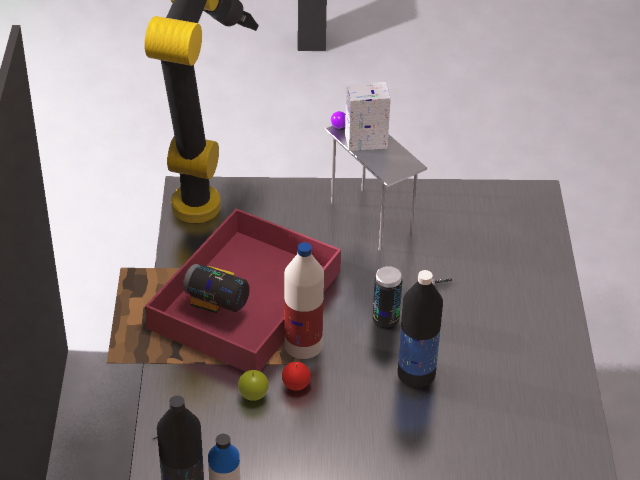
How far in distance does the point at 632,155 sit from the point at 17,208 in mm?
2371

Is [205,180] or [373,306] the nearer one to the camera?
[373,306]

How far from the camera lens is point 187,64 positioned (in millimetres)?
3274

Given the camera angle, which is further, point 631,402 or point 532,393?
point 631,402

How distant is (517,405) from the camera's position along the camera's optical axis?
3245 millimetres

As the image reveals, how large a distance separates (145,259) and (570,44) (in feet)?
6.37

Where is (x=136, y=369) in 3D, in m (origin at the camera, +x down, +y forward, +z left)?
(0.379, 4.231, 0.537)

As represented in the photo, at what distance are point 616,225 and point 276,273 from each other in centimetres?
161.3

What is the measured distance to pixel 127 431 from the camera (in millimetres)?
4057

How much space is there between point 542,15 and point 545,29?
0.317 ft

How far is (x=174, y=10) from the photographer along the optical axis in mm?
3369

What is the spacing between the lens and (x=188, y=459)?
2.89 metres

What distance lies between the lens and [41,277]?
12.568ft

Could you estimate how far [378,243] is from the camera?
363.7 centimetres

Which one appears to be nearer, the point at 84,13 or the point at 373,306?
the point at 373,306

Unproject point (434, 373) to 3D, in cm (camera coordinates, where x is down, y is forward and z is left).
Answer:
(30.3, 328.2, -26.0)

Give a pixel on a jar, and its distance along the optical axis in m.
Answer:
[387,296], 3.342 m

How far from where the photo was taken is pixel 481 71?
5362 mm
